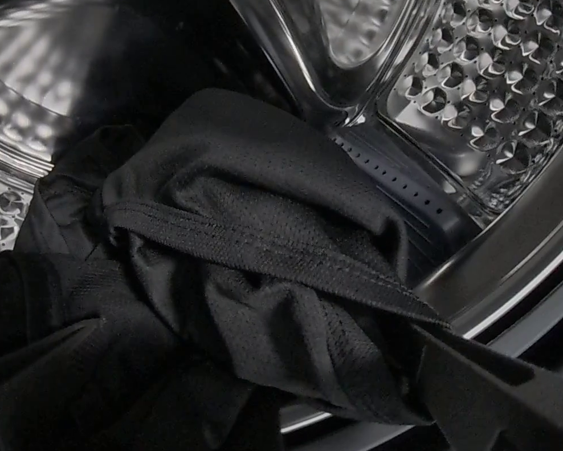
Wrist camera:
(1) Next: depth of the point at column 209, row 67 minus depth of the point at column 124, row 36.
1. 20 millimeters
2. 9 millimeters
3. 44 millimeters
Solution: 3
(2) Depth check: which is nearer the camera, the point at column 5, row 0 or the point at column 51, row 161?
1. the point at column 51, row 161
2. the point at column 5, row 0
Solution: 2
(3) Say the depth of the point at column 446, row 28.
1. 418 millimeters
2. 216 millimeters
Solution: 2
(4) How far from the camera would you say the point at column 102, row 41 is?
1. 161 millimeters
2. 533 millimeters
3. 970 millimeters
4. 293 millimeters
Solution: 1
(5) Find the real distance, not the image one, between the point at column 5, row 0 and the point at column 209, row 67.
1. 161 millimeters
2. 94 millimeters
Solution: 1
